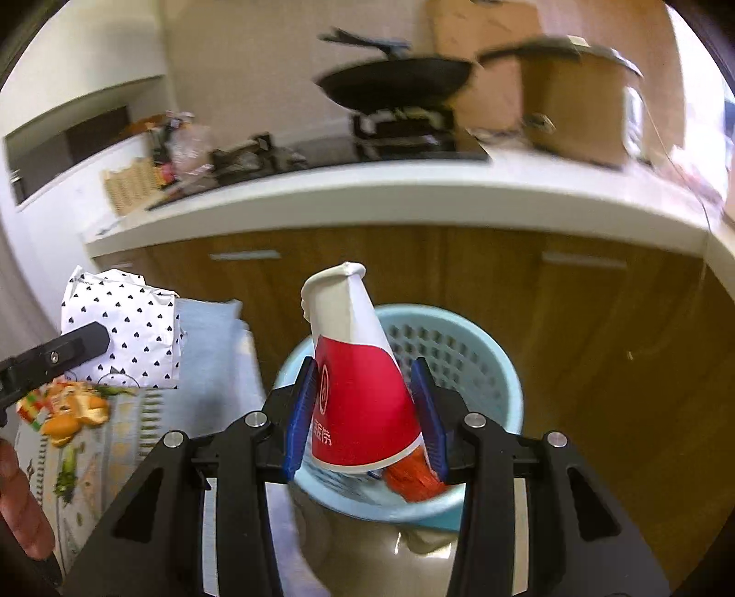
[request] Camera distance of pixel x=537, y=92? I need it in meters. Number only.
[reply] 0.334
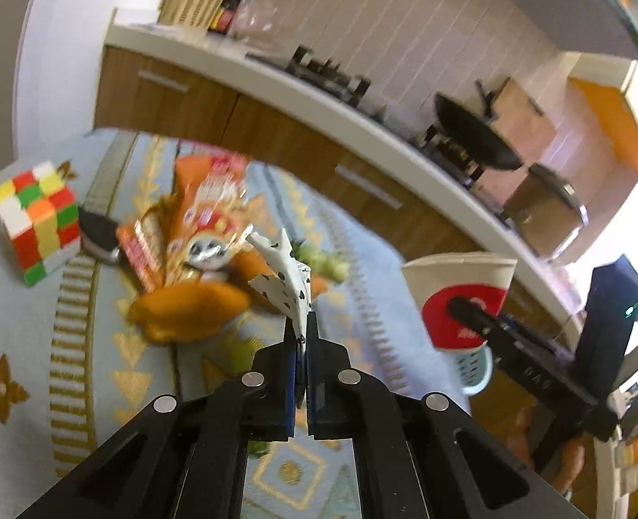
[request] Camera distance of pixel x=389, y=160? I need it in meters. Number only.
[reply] 0.463
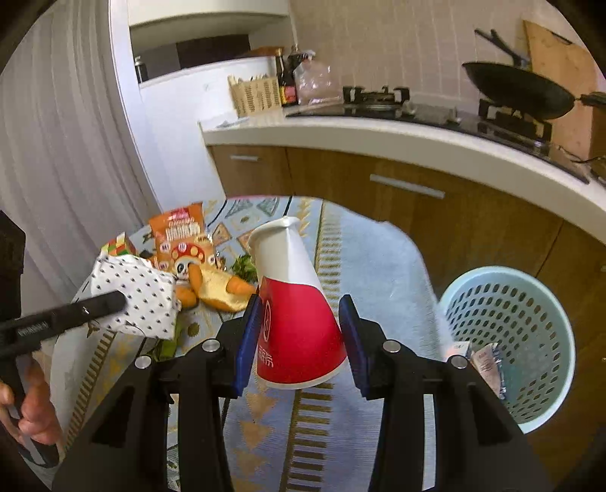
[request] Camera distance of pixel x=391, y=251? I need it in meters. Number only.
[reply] 0.271
